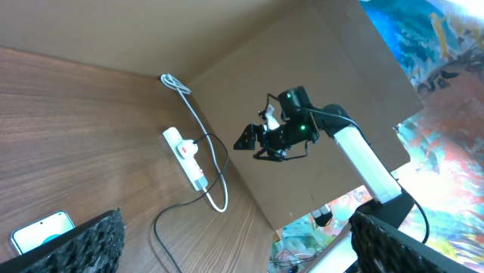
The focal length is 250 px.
fingertip-to-phone distance (millimeters) = 347
